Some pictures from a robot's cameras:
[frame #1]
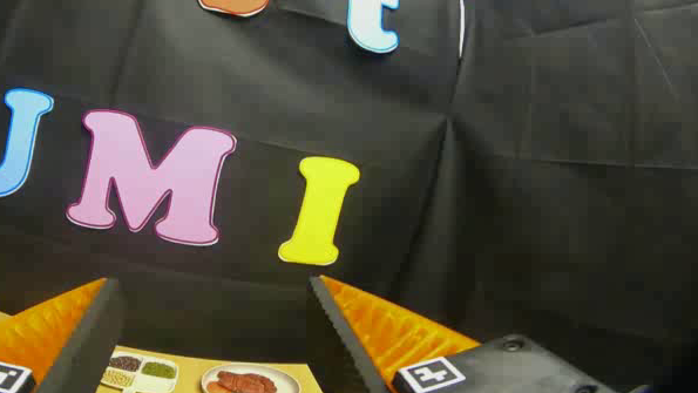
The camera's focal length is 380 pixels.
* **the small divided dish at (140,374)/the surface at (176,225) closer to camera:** the small divided dish at (140,374)
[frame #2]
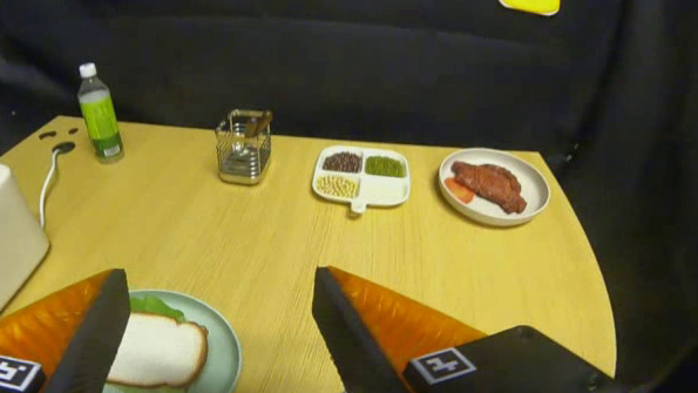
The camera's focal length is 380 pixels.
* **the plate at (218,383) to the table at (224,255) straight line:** 213 mm
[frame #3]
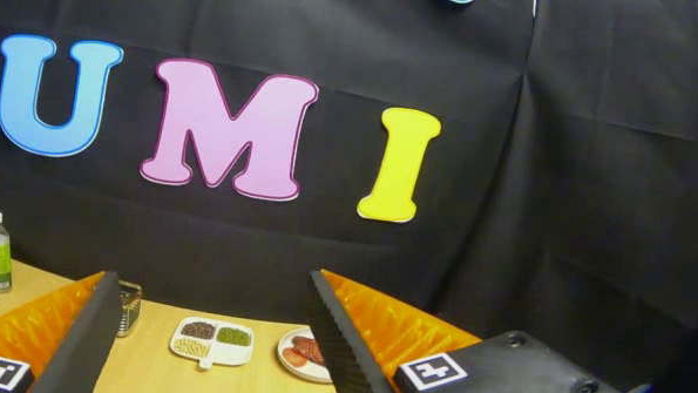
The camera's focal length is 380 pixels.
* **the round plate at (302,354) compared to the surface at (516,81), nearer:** the round plate at (302,354)
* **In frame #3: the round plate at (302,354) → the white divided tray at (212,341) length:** 171 mm
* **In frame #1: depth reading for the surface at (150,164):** 765 mm
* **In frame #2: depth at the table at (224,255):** 480 mm
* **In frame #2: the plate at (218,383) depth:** 310 mm
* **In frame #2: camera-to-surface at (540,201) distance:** 574 mm
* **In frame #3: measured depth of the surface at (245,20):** 750 mm
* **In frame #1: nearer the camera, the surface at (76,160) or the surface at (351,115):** the surface at (76,160)
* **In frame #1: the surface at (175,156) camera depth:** 787 mm
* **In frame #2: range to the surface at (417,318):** 122 mm
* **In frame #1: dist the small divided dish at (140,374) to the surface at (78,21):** 962 mm
